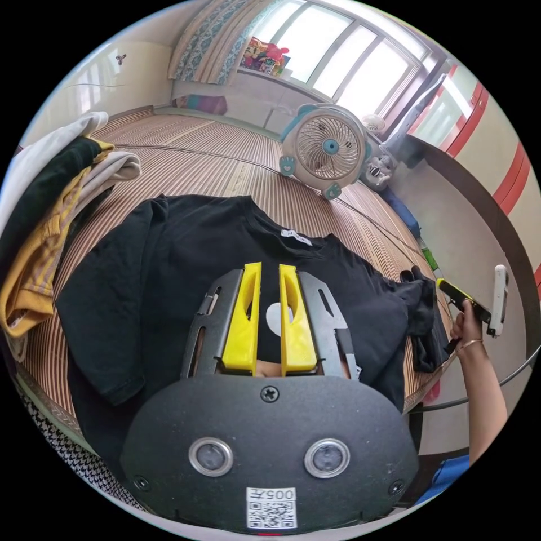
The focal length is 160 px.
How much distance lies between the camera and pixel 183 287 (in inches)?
7.77

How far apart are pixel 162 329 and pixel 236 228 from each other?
0.681 feet

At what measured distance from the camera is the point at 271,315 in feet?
0.784

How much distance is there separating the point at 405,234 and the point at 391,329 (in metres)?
1.101

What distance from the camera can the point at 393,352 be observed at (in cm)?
27.5

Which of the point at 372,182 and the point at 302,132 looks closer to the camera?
the point at 302,132

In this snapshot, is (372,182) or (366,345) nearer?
(366,345)

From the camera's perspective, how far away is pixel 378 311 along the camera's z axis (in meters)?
0.340

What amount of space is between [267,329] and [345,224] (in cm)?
48.2

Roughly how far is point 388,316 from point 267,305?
12.71 inches

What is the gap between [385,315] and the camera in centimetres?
33.4

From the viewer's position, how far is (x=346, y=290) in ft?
1.105

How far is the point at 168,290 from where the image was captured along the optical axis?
18.6 cm

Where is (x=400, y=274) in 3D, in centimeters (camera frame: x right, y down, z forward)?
(51.0, 0.4, 50.6)

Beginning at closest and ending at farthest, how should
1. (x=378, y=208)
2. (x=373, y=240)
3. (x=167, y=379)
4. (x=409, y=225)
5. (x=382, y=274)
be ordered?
(x=167, y=379) → (x=382, y=274) → (x=373, y=240) → (x=378, y=208) → (x=409, y=225)

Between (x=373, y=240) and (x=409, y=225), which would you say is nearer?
(x=373, y=240)

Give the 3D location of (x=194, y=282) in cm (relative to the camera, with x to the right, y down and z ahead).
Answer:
(-10.9, 1.3, 20.8)

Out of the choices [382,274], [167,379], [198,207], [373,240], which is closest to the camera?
[167,379]

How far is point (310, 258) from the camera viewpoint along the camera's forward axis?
0.335 meters

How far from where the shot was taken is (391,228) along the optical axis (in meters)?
0.833

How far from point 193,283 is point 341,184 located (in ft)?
2.039

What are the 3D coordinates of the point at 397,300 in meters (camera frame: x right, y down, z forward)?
(0.362, 0.080, 0.371)

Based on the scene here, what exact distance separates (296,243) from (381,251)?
17.38 inches
